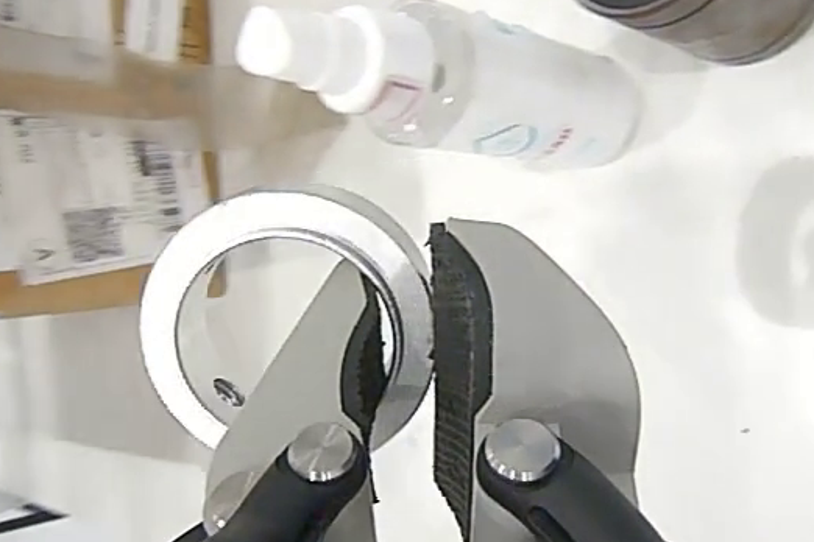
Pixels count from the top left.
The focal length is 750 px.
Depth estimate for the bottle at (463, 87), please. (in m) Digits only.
0.189

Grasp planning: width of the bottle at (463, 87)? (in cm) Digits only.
3.7

